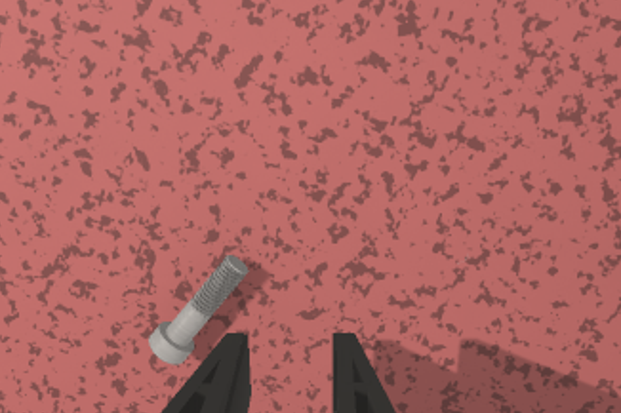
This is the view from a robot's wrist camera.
Camera view: the bolt near <195, 313> left or right of the gripper?
A: right
B: left
B: left
Along the approach direction, how far is the bolt near <195, 313> past the fingertips?
A: 0.033 m
B: 0.318 m
C: 0.150 m
D: 0.071 m
A: 0.033 m
From the hand camera, give point <614, 160>'s vertical offset from the gripper centerline.
A: 0.039 m up
B: 0.039 m down
A: 0.039 m up
